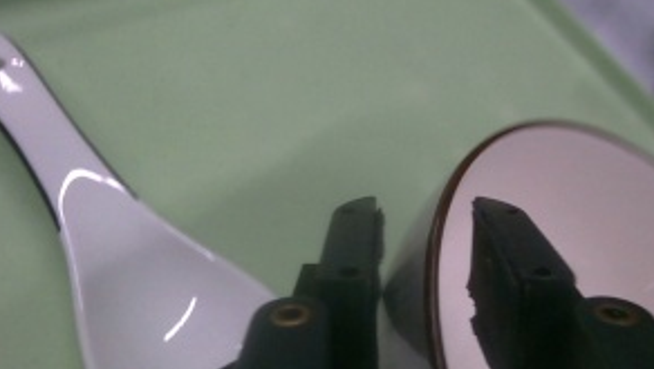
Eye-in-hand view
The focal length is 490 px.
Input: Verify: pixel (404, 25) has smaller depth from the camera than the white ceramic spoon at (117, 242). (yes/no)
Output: No.
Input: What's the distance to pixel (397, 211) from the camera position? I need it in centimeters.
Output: Somewhere near 17.1 cm.
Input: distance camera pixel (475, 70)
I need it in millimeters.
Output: About 231 mm from the camera.
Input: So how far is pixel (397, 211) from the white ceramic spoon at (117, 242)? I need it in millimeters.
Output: The distance is about 89 mm.
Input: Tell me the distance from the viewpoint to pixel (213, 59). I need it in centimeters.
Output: Roughly 17.4 cm from the viewpoint.
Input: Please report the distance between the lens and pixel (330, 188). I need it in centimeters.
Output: Its depth is about 16.5 cm.
